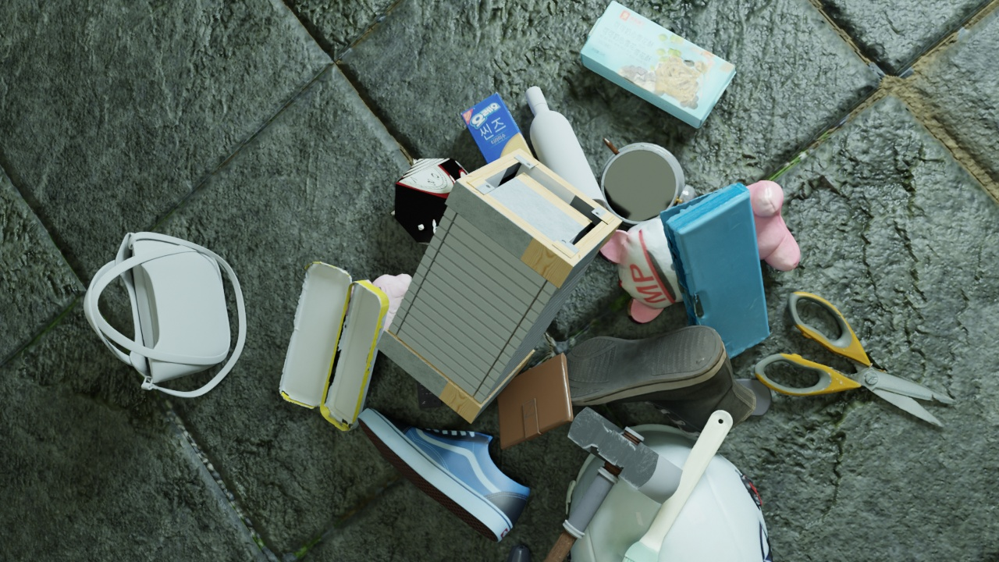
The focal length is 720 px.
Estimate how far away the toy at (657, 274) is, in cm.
83.3
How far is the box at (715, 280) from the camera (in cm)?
78.7
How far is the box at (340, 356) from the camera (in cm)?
93.2
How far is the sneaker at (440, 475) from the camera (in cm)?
91.8
